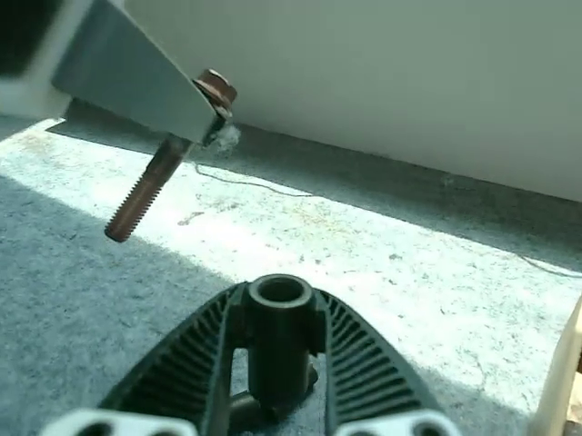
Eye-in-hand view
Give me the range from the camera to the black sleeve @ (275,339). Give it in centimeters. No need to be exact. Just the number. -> 11
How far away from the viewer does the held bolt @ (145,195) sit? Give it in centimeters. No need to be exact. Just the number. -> 15
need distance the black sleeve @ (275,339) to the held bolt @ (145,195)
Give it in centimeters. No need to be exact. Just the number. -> 8
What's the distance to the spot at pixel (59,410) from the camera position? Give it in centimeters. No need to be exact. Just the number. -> 22
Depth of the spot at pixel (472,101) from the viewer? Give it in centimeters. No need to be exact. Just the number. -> 41
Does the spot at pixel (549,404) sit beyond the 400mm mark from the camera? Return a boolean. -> False
